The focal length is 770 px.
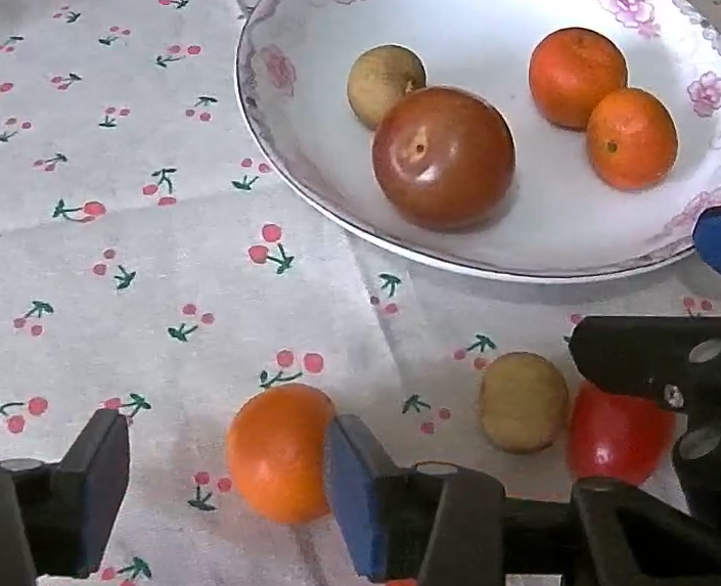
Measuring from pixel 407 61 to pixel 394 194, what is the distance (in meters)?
0.056

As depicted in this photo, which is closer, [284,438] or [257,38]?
[284,438]

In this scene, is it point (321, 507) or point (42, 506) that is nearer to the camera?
point (42, 506)

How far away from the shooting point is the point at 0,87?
0.912 ft

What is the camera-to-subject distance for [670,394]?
5.46 inches

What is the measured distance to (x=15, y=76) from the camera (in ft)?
0.924

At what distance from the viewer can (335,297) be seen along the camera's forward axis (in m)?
0.226

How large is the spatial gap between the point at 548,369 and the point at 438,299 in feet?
0.157

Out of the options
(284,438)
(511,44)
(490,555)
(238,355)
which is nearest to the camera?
(490,555)

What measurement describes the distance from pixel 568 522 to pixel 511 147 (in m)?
0.140

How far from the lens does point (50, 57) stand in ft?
0.948

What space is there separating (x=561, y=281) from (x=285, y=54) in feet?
0.428

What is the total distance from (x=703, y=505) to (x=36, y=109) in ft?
0.865

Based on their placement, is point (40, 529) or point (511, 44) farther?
point (511, 44)

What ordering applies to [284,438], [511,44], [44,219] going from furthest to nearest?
[511,44] > [44,219] > [284,438]

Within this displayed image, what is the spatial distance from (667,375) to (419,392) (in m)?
0.083

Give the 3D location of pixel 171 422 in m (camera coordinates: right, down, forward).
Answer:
(-0.051, 0.036, 0.201)

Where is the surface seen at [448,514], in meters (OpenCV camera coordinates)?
(0.012, 0.028, 0.092)

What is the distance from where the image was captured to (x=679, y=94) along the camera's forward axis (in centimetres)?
26.2

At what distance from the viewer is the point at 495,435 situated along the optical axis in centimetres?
19.0

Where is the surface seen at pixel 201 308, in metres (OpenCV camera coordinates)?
(-0.047, 0.005, 0.222)

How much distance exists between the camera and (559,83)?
24.5cm

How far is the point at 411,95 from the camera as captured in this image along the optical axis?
0.703 feet
